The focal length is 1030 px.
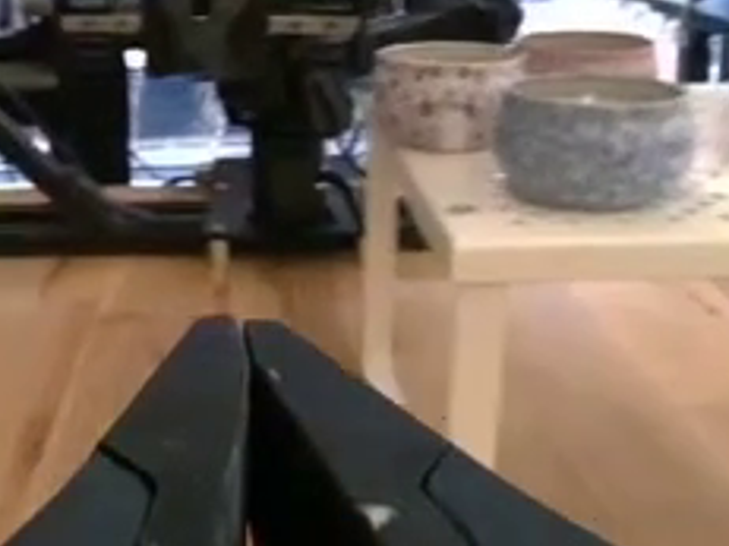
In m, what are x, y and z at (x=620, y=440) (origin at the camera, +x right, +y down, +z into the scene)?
(0.117, 0.078, 0.526)

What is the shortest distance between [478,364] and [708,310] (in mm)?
383

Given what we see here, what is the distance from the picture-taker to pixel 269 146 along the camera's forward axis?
29.46 inches

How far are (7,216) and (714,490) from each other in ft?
1.755

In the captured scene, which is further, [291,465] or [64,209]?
[64,209]

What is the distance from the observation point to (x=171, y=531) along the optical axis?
0.063 metres

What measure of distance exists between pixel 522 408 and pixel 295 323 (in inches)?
6.16

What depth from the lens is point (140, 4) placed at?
572 millimetres

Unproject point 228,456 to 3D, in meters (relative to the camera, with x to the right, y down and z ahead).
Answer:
(-0.010, 0.013, 0.074)

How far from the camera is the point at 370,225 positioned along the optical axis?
1.816 feet

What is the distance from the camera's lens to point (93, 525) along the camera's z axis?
0.205 ft

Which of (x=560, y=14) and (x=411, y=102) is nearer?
(x=411, y=102)

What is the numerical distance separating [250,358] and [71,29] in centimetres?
53.6

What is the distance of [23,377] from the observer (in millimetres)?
561

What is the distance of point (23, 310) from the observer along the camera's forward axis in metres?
0.646

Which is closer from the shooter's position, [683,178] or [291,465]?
[291,465]

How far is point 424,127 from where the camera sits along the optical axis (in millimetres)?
419

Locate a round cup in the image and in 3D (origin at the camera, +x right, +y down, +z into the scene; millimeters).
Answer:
(591, 140), at (69, -42, 337)
